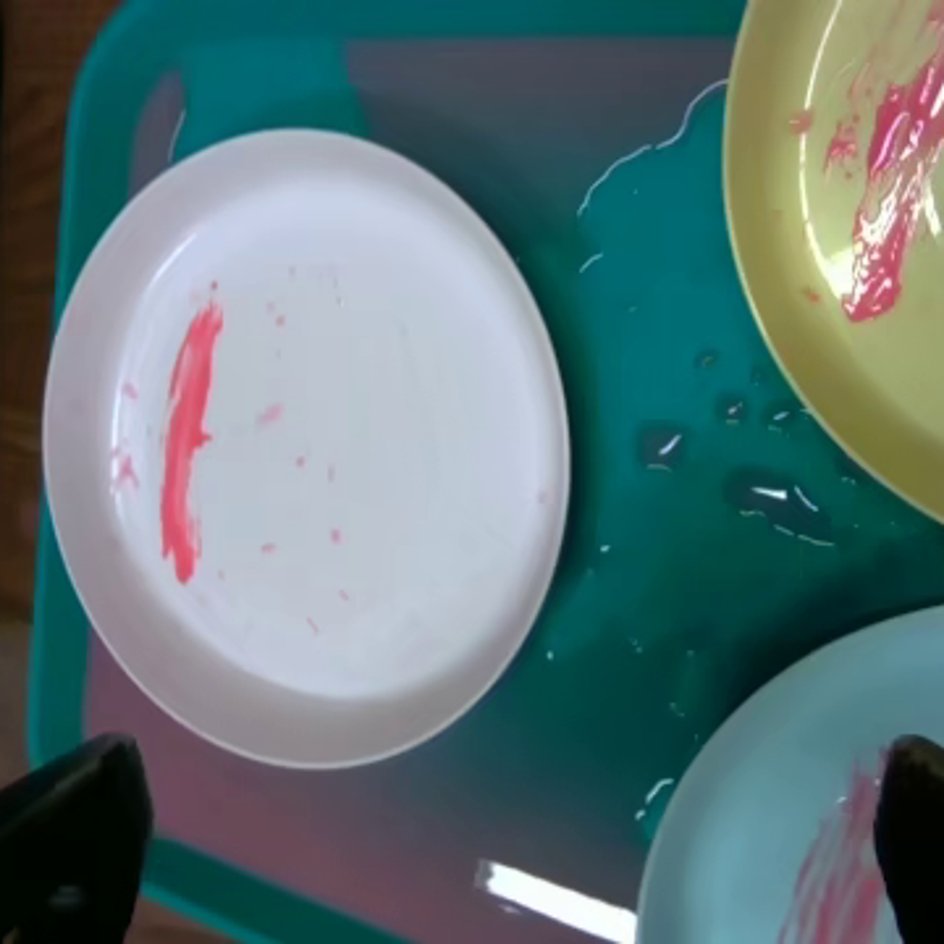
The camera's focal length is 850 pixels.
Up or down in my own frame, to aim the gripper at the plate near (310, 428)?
down
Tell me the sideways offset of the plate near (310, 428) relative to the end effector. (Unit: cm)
left by 6.3cm
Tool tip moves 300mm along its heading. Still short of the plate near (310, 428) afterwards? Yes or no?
no
